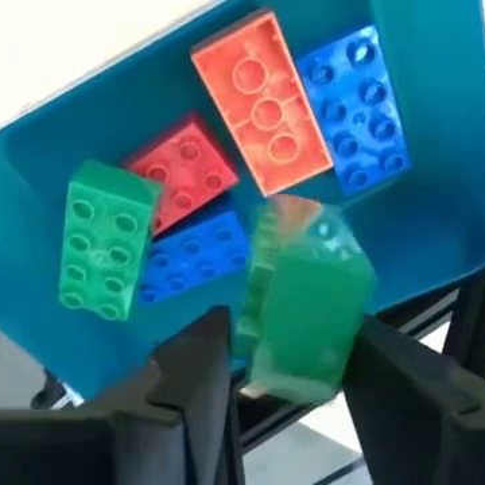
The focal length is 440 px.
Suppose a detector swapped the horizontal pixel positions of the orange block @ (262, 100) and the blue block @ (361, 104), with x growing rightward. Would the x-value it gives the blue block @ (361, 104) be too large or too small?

too small

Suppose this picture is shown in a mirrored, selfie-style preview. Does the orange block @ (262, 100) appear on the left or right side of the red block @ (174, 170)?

left

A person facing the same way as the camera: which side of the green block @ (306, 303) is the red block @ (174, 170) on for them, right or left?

left

